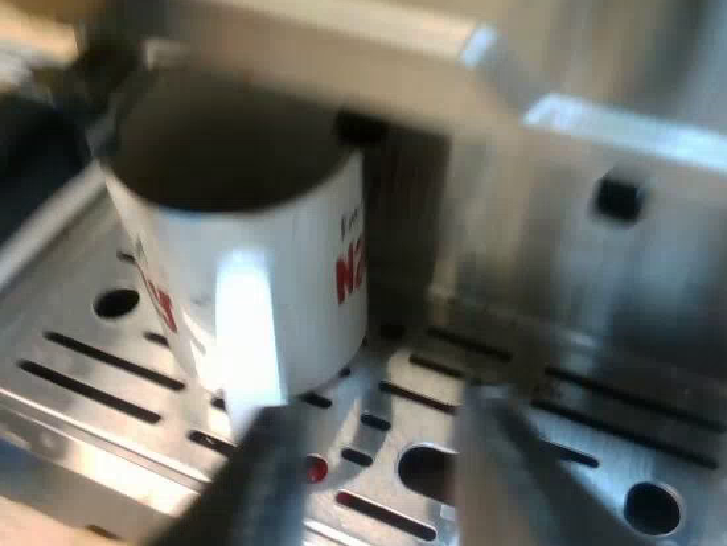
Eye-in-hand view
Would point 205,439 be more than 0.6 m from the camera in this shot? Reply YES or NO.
NO

